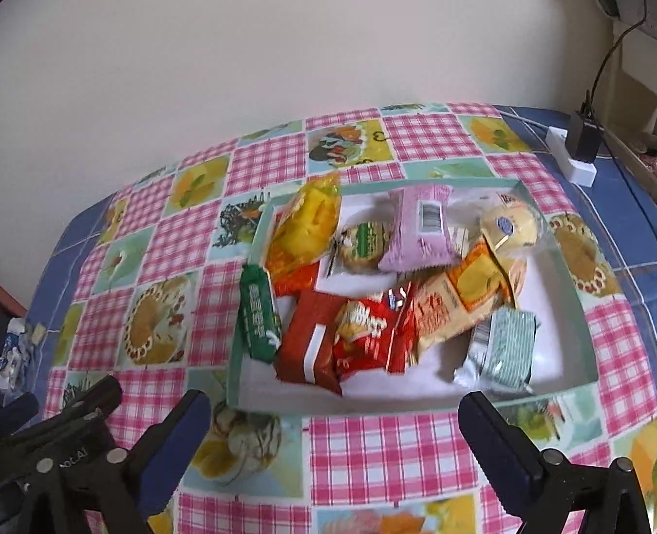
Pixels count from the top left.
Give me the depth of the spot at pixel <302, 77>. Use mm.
429 millimetres
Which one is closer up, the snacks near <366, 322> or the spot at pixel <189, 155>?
the snacks near <366, 322>
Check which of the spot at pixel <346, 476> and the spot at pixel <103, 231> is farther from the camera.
the spot at pixel <103, 231>
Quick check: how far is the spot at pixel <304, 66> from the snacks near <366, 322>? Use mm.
436 millimetres
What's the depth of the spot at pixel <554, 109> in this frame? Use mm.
428 millimetres
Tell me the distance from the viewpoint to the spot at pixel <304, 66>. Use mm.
415 millimetres
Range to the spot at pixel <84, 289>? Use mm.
385 millimetres
